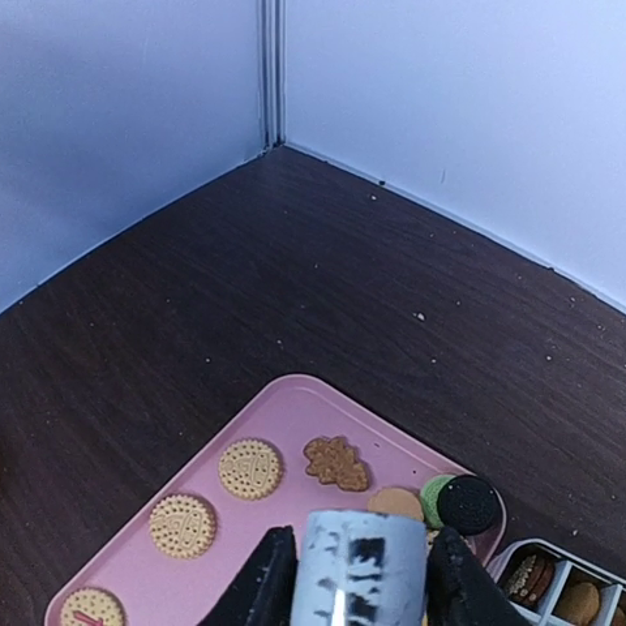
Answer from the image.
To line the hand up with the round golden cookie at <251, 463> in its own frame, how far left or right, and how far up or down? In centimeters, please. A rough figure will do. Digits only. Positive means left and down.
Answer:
+8, +14
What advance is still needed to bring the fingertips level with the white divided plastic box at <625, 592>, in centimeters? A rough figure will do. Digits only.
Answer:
6
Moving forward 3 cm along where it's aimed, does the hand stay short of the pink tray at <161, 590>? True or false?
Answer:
True.
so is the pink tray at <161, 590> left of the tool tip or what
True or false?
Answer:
True.
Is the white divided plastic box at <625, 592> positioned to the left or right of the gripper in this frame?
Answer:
right
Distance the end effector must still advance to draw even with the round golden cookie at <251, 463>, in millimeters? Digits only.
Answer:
176
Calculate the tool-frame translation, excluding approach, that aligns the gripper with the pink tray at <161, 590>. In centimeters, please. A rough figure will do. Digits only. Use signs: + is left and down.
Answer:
+14, +19
